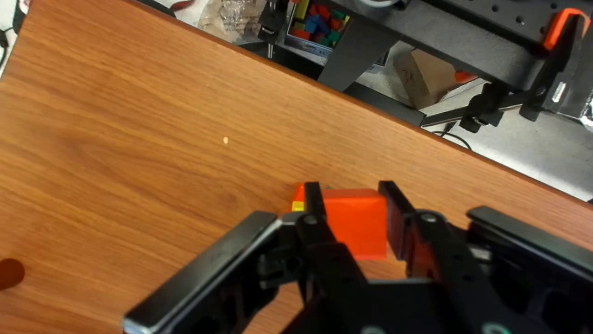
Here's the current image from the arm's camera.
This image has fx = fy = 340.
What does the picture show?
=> A black gripper is positioned around an orange block on a wood-grain tabletop, with a container of colourful blocks beyond the table edge.
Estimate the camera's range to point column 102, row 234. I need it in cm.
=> about 29.9 centimeters
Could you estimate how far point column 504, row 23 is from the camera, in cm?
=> about 33.4 centimeters
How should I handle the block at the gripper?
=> Close the fingers gently on its opposite sides and lift it straight up.
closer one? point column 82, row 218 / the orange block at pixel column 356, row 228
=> the orange block at pixel column 356, row 228
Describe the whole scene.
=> A wood-grain table fills most of the view, with a black two-fingered gripper reaching in from the bottom around an orange block. Beyond the table edge are black metal parts, a container of colourful blocks and a brown cardboard box. A small brown rounded object sits at the left edge.
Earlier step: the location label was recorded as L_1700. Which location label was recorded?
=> L_1700
